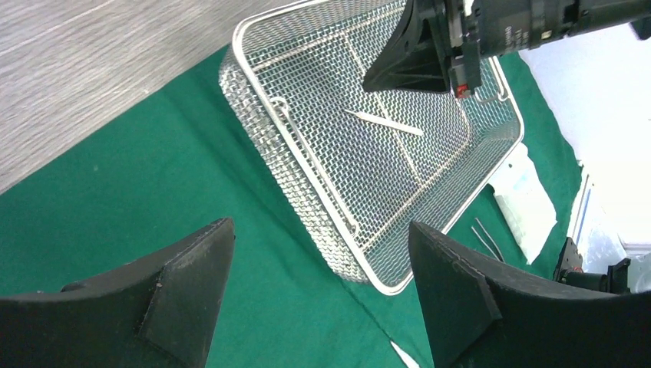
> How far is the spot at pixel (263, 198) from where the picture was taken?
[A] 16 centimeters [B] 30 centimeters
B
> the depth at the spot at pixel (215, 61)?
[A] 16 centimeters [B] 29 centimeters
B
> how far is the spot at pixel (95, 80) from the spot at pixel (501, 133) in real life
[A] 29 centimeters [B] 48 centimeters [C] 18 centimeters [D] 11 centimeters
B
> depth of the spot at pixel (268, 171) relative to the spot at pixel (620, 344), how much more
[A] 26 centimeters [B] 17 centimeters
A
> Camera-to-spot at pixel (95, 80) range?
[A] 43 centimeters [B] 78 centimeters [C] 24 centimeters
C
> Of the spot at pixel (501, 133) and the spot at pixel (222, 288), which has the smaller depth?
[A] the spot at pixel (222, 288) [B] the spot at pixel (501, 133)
A
